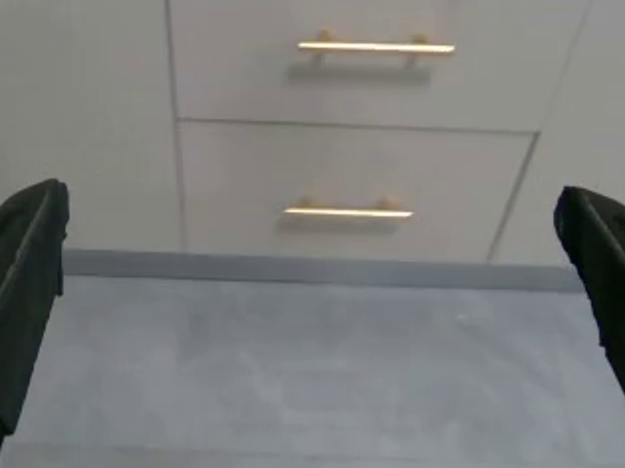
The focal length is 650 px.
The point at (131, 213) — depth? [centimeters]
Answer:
Roughly 79.3 cm
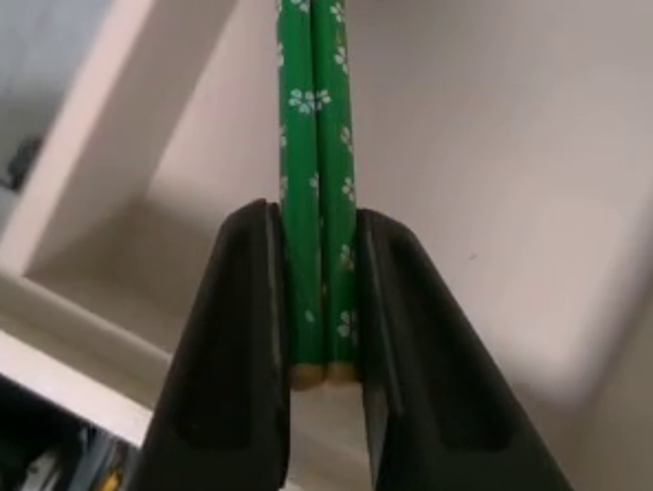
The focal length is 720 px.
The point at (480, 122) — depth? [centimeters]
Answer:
Roughly 48.2 cm
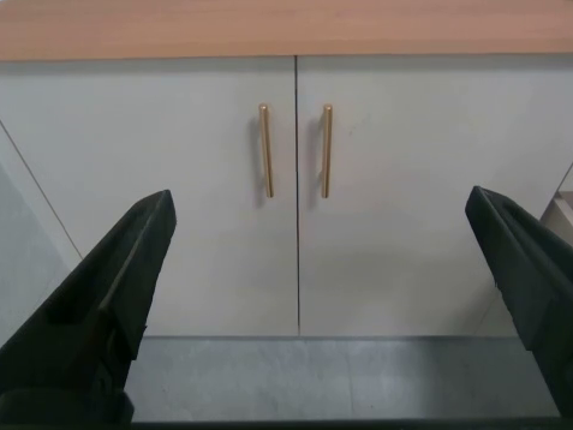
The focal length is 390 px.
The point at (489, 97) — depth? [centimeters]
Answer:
Roughly 49.4 cm
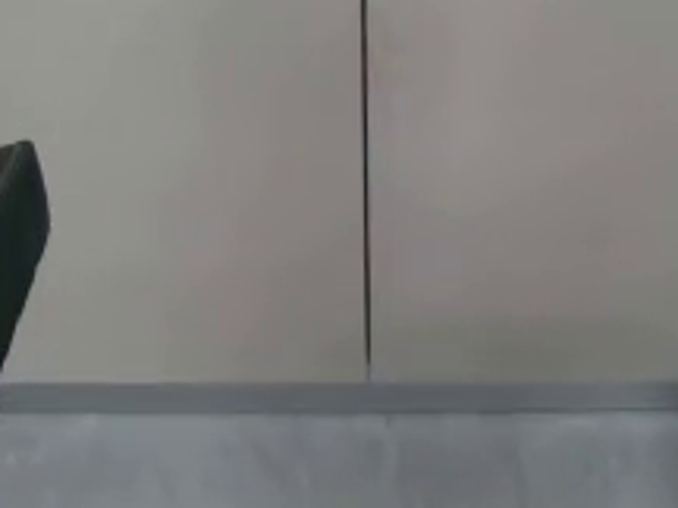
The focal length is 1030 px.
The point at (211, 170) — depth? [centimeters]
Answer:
Roughly 63.7 cm
